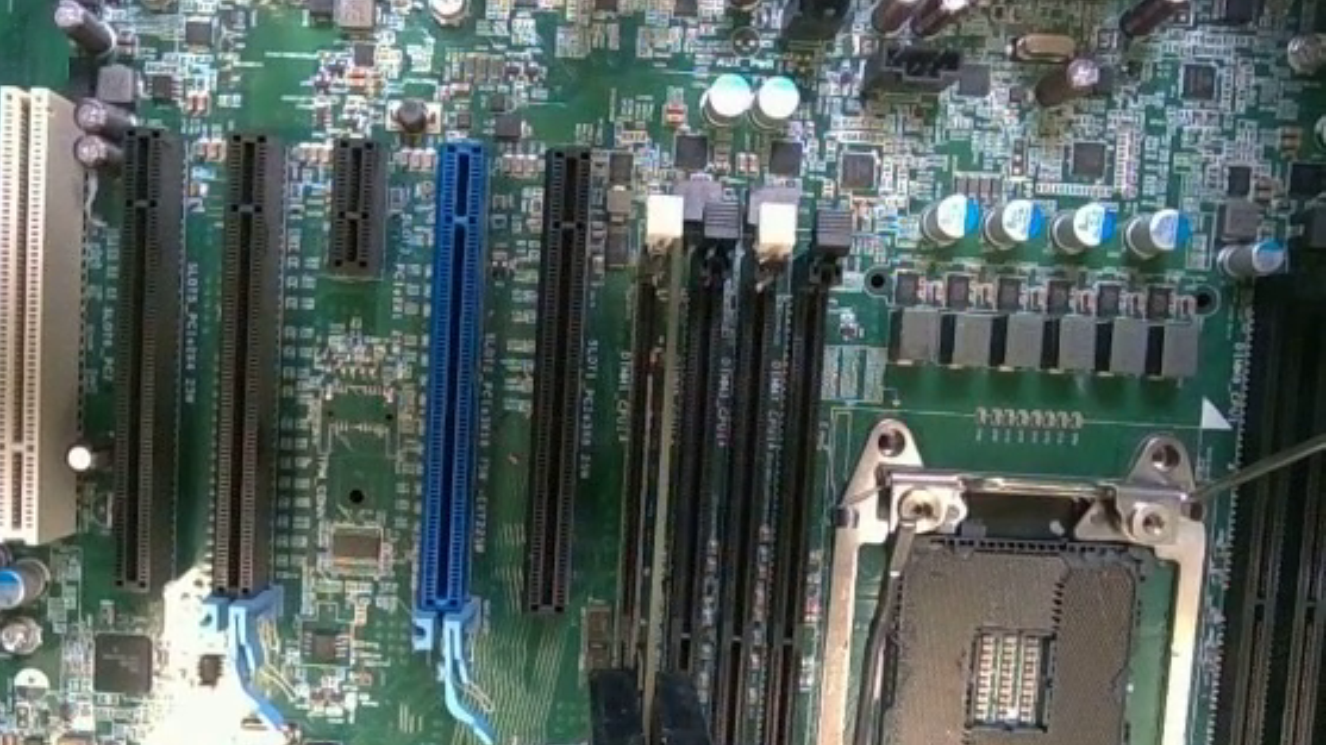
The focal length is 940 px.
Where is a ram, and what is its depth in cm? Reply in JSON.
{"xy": [646, 472], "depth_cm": 18.6}
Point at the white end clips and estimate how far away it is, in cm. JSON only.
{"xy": [665, 222], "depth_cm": 16.9}
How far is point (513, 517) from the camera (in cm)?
18.9
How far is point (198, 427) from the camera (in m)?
0.19
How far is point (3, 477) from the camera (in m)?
0.17
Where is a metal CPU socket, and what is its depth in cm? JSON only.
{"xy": [1020, 665], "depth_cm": 18.9}
